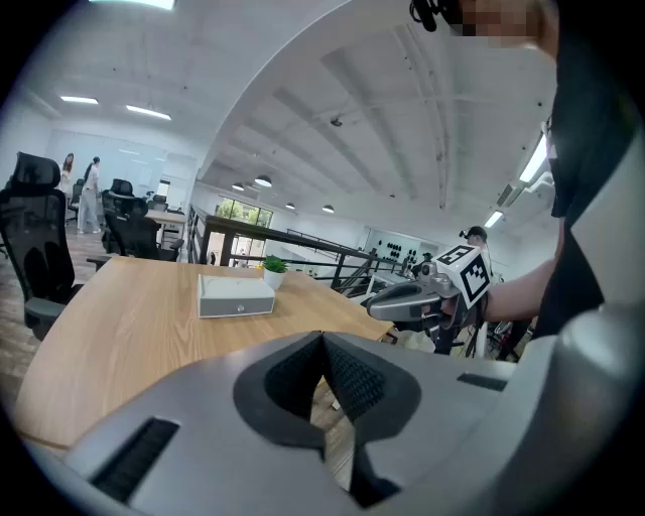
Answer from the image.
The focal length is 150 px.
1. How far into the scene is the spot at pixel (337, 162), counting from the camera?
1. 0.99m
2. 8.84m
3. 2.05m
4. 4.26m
4.
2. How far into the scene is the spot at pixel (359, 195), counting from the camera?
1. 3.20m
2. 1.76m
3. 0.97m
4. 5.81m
4.
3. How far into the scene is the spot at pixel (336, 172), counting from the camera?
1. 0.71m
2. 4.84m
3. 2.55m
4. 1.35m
2.
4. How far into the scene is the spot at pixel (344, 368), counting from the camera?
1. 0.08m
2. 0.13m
1.
